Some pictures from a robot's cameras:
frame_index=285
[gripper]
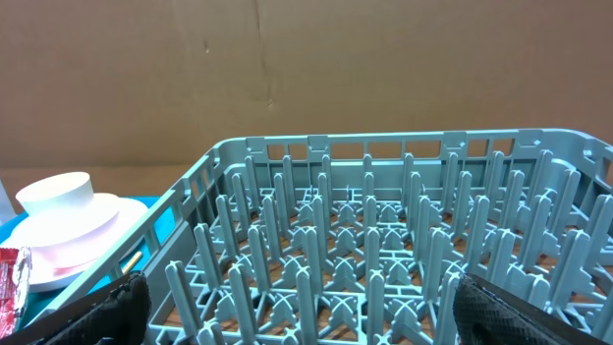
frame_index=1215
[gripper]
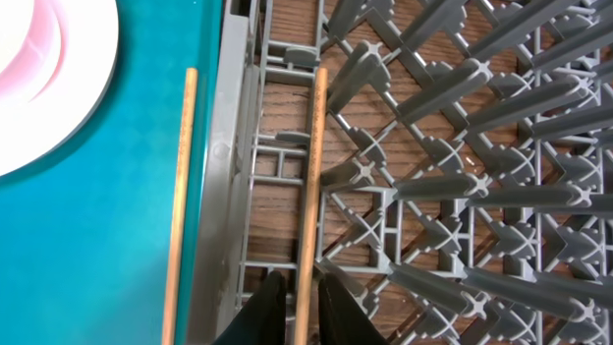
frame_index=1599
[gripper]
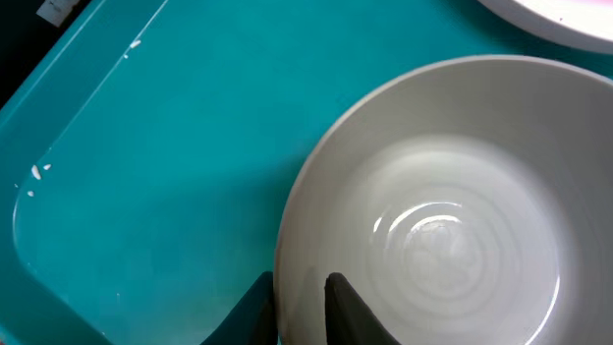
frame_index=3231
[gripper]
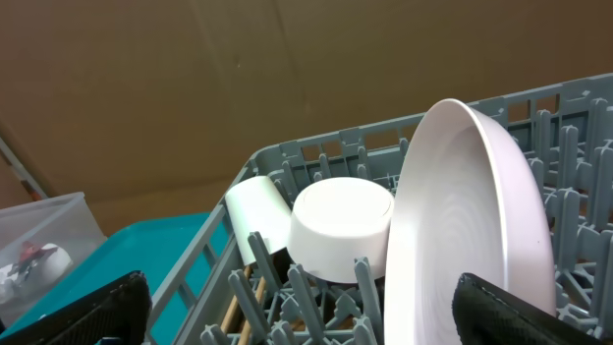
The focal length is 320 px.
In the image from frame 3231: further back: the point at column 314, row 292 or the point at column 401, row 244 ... point at column 314, row 292
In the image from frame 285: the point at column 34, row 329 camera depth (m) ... 0.060
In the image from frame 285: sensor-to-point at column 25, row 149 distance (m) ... 0.722
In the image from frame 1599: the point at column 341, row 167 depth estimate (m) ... 0.104
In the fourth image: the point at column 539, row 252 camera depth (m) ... 0.114
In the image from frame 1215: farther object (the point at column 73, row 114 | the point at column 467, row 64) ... point at column 73, row 114
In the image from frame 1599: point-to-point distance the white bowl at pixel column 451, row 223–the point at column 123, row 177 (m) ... 0.135
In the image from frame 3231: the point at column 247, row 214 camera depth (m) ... 0.339
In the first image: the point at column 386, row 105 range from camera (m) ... 0.565
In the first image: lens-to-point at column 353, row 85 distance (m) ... 0.558
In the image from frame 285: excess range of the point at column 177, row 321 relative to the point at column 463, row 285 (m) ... 0.213
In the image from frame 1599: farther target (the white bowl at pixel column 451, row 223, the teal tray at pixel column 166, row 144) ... teal tray
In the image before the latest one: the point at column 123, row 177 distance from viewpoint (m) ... 0.137
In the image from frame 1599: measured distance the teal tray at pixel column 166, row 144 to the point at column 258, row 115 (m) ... 0.043
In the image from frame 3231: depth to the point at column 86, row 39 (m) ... 0.619
